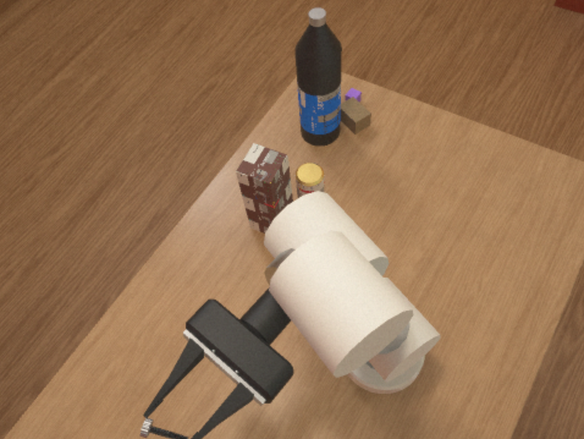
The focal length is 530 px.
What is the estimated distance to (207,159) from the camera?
92.55 inches

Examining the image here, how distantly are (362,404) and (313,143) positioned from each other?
56.1 centimetres

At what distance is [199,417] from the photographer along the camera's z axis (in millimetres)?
895

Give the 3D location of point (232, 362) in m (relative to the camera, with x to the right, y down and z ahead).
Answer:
(-0.064, 0.155, 0.571)

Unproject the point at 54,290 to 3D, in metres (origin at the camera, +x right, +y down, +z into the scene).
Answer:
(-0.943, 0.280, 2.062)

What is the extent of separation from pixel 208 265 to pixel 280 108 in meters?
0.429

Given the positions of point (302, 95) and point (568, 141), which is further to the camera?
point (568, 141)

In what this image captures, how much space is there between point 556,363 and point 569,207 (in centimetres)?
96.2

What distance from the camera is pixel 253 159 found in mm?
926

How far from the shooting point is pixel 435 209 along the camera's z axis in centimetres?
107.8

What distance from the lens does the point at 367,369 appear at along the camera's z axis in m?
0.886

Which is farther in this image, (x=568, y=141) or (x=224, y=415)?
(x=568, y=141)

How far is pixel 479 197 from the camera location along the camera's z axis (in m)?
1.086

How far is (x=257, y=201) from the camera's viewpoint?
97.1 centimetres

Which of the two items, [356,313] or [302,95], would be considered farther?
[302,95]

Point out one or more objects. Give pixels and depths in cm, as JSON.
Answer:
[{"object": "bottle", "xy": [319, 81], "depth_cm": 101.4}, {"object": "box", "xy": [354, 115], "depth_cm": 116.6}]

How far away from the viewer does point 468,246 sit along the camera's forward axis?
40.59 inches

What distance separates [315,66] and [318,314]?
22.93 inches
